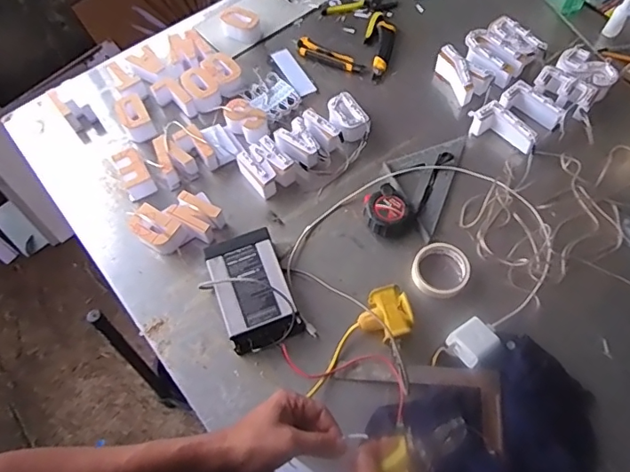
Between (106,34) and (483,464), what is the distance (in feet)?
6.025

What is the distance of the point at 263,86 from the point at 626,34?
79.0cm

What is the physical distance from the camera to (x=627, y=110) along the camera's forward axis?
1.017 metres

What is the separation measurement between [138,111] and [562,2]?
0.936m

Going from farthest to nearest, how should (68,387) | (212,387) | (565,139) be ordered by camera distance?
1. (68,387)
2. (565,139)
3. (212,387)

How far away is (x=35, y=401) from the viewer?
1.610 meters

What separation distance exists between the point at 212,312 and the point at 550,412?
0.523 meters

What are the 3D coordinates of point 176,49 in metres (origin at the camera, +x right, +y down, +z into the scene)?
(-0.291, -0.394, 1.071)

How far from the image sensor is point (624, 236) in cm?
85.7

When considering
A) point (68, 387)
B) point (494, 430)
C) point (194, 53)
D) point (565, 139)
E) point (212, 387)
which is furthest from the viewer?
point (68, 387)

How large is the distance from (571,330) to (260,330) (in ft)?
1.594

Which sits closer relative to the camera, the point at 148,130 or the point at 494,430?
the point at 494,430

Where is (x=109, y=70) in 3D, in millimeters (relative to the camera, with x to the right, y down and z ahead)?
(-427, -345, 1064)

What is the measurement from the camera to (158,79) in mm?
1048

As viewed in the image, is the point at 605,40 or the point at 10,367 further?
the point at 10,367

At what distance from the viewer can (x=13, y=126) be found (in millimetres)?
1110

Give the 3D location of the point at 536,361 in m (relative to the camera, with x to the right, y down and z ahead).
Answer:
(0.322, 0.183, 0.724)

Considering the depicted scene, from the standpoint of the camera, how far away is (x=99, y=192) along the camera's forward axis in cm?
106.7

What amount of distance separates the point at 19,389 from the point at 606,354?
1.663 meters

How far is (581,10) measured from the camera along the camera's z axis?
1.146 meters

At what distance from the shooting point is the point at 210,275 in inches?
32.44

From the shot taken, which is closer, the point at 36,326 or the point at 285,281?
the point at 285,281

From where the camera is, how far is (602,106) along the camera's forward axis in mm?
1033
